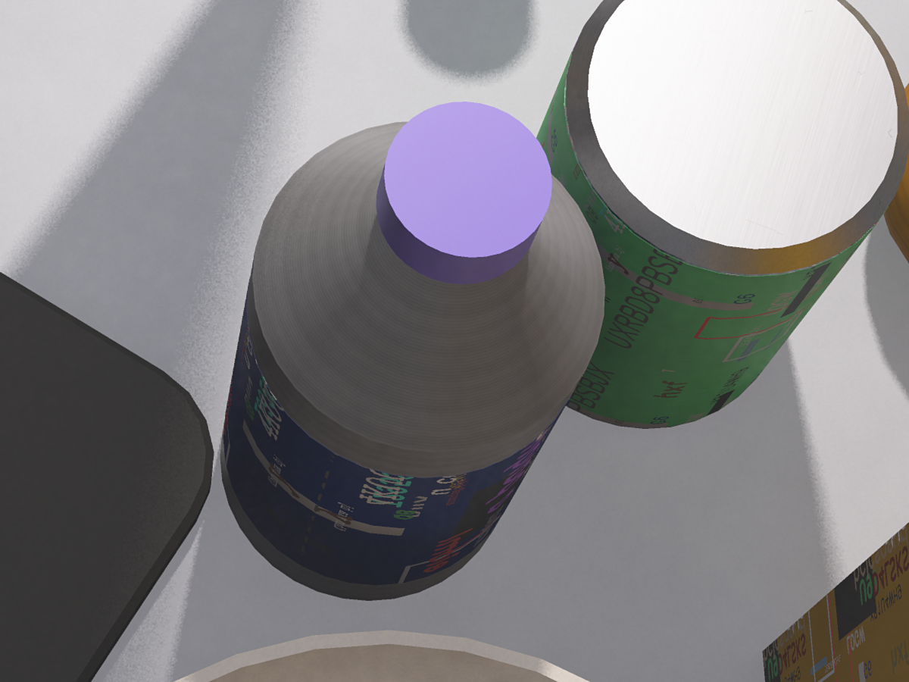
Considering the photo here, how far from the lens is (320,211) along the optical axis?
18.58 inches

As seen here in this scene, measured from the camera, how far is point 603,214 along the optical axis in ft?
1.685

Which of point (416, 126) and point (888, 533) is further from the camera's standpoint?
point (888, 533)

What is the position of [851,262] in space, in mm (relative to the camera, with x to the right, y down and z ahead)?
(101, -20, 631)

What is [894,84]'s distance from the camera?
0.525 metres

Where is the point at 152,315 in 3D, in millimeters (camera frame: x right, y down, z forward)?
(-73, -6, 600)

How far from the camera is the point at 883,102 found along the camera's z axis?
52.2 cm

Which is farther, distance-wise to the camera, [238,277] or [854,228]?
[238,277]

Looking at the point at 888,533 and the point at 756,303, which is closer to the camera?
the point at 756,303

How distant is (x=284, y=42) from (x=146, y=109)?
0.130ft

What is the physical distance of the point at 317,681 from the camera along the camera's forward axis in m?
0.534

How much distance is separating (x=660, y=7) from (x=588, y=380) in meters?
0.100

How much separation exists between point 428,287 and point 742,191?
88 mm

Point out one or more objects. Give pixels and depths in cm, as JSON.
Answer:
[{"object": "can", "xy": [718, 185], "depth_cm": 51.0}]

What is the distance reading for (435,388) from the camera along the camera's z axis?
0.467 m

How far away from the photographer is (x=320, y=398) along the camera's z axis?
1.555ft

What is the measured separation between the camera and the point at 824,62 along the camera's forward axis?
0.523m
